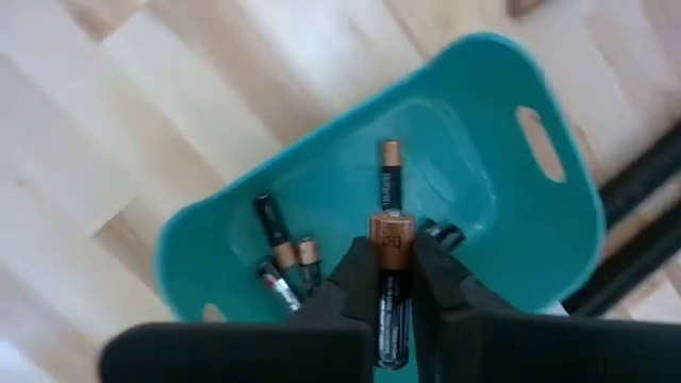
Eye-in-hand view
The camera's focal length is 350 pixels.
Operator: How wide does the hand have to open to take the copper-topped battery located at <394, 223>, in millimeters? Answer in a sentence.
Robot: The width across the copper-topped battery located at <394, 223> works out to 11 mm.
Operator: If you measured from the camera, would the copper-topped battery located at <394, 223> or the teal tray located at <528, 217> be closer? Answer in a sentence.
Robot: Of the two, the copper-topped battery located at <394, 223> and the teal tray located at <528, 217>, the one nearest the camera is the copper-topped battery.
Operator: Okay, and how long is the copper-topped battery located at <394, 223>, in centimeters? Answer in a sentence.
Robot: The estimated length of the copper-topped battery located at <394, 223> is 1.7 cm.
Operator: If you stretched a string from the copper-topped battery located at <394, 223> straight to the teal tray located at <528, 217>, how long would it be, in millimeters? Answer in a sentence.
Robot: Going straight from the copper-topped battery located at <394, 223> to the teal tray located at <528, 217> covers 161 mm.
